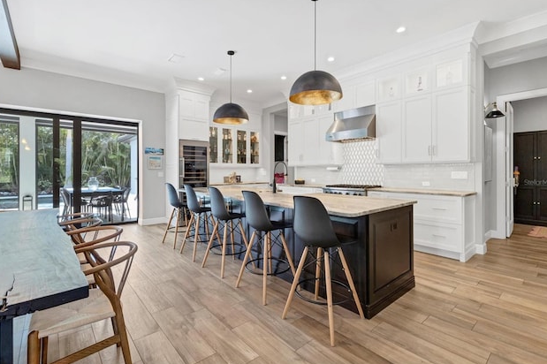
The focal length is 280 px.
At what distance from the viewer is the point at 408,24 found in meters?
3.62

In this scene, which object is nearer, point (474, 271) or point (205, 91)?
point (474, 271)

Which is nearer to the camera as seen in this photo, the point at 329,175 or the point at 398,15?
the point at 398,15

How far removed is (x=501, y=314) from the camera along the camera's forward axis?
7.39 feet

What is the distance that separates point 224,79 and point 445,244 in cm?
486

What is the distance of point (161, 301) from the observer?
8.28ft

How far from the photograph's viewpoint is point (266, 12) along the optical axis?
3335mm

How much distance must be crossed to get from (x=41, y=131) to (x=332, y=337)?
5963 mm

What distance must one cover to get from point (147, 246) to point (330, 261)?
3.08 meters

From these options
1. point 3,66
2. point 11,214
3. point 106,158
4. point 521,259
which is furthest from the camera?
point 106,158

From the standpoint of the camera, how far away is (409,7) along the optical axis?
10.6 ft

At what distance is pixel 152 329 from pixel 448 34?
16.0 feet

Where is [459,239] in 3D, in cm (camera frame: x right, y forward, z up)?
(241, 362, -75)

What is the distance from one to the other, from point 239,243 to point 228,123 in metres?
1.94

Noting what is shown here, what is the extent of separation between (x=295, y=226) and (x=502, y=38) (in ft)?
12.9

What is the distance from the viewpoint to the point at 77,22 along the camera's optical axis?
3511 millimetres

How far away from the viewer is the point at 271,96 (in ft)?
23.1

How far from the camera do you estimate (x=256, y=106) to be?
759 cm

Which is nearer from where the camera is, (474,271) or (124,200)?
(474,271)

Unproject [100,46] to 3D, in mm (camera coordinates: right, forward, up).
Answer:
(-2615, 4199, 2049)

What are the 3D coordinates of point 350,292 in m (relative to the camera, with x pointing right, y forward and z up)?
(0.64, 2.33, -0.93)

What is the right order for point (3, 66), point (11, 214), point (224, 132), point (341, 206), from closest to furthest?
point (341, 206)
point (11, 214)
point (3, 66)
point (224, 132)

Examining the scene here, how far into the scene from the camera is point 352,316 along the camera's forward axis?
7.32ft
